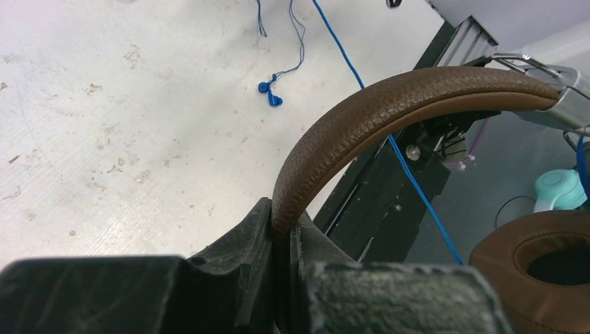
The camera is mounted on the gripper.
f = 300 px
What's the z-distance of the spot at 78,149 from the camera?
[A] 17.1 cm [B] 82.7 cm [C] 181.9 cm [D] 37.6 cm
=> D
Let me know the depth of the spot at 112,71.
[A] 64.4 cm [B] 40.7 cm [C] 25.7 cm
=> B
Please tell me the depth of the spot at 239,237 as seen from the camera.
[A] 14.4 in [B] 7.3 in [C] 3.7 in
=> C
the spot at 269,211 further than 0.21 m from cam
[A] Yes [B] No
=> B
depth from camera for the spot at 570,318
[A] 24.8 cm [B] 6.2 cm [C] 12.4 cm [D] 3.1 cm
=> C
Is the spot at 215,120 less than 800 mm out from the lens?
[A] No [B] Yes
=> B
